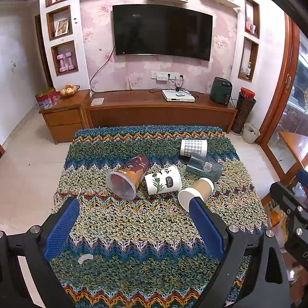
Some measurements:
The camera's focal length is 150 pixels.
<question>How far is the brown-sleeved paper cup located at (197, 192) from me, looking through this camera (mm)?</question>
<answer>304 millimeters</answer>
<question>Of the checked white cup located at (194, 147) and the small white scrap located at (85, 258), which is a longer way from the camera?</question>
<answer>The checked white cup</answer>
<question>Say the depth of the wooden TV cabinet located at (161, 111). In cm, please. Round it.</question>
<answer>138 centimeters</answer>
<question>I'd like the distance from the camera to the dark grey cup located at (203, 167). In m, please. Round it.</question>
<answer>0.37 meters</answer>
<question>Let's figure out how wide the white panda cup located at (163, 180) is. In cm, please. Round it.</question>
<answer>6 centimeters</answer>
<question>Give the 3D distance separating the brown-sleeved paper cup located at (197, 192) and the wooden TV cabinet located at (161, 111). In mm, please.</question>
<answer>1208 millimeters</answer>
